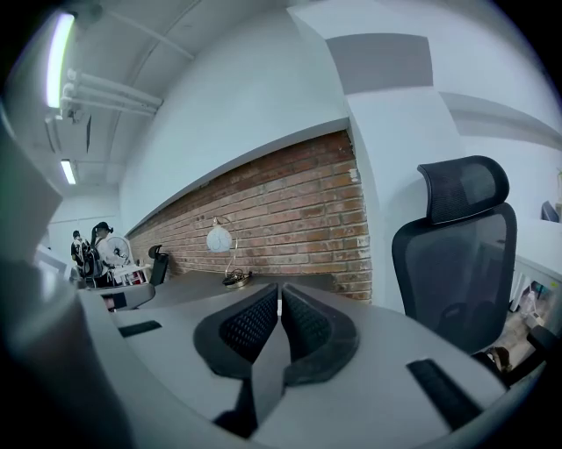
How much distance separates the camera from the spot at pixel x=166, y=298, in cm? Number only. 58.8
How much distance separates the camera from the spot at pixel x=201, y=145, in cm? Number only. 70.6
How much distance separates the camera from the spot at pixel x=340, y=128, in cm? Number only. 48.2
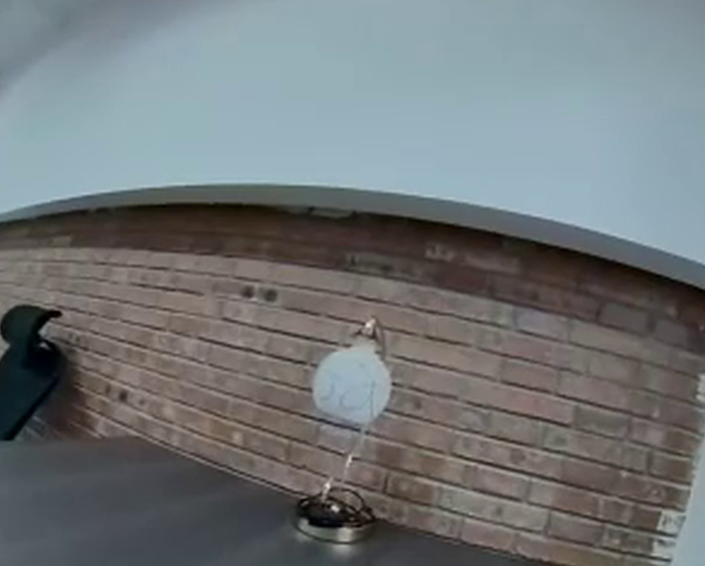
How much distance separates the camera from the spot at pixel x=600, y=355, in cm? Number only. 63.4
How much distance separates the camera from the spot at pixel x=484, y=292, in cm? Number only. 77.5
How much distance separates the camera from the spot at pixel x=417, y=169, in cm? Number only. 78.4
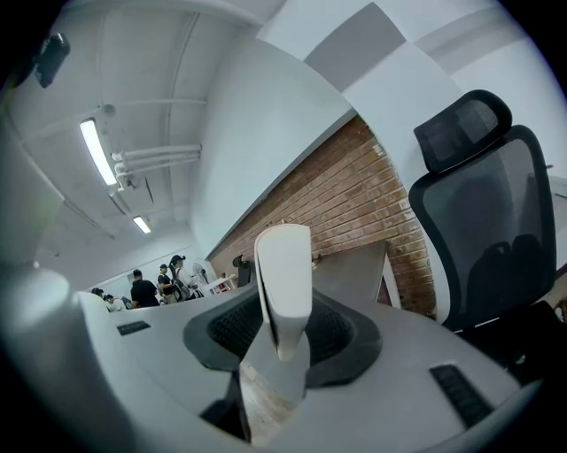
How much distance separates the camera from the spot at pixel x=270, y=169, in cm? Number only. 92.5
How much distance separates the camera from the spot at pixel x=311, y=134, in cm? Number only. 63.9
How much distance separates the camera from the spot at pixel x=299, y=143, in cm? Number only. 70.7
